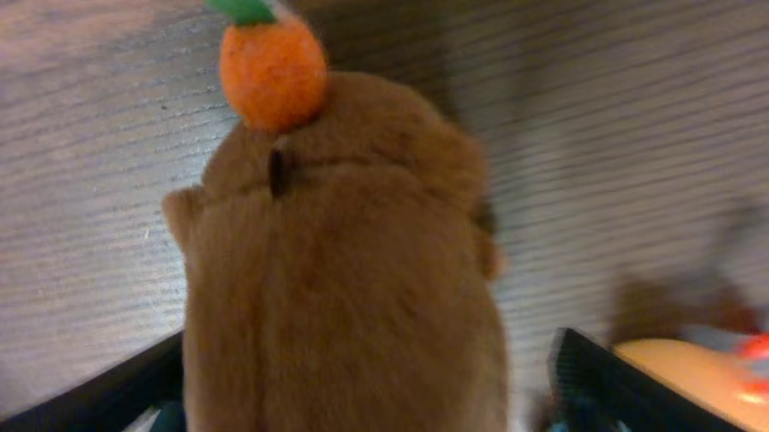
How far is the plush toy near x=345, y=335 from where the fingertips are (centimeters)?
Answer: 3.7
